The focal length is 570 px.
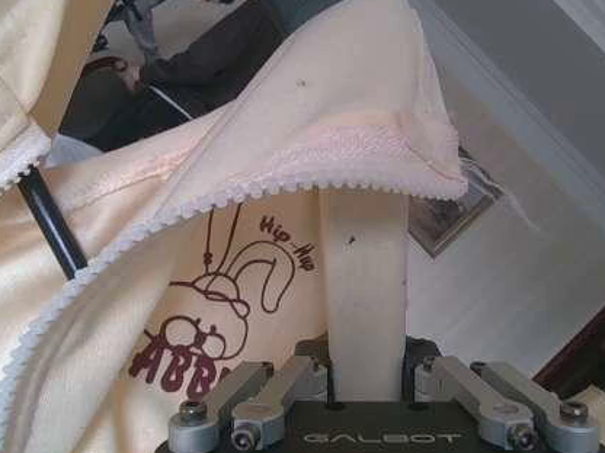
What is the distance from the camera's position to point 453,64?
3.56 m

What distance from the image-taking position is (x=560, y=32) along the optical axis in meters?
2.72

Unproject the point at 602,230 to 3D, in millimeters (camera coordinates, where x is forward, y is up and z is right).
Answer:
(3472, -24, 1893)

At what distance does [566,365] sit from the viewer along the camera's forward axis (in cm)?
332.1

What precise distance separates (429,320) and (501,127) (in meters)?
1.30

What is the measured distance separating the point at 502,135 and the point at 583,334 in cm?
132.3

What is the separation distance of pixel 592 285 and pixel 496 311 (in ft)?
2.07

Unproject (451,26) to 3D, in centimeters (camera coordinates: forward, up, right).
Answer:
(353.8, 126.7, 94.5)

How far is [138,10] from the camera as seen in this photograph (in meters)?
2.16

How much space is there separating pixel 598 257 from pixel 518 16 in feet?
5.22

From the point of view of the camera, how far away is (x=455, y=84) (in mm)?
3550

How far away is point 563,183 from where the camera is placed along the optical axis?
11.473 feet

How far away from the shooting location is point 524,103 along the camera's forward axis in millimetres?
3506

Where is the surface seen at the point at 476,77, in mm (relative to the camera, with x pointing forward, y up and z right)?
(3551, 949, 1106)

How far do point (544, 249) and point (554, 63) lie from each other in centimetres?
115.7

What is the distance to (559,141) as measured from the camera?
3.50 metres

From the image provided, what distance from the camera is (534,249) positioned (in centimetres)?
348.2

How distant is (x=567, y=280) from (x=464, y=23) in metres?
1.72
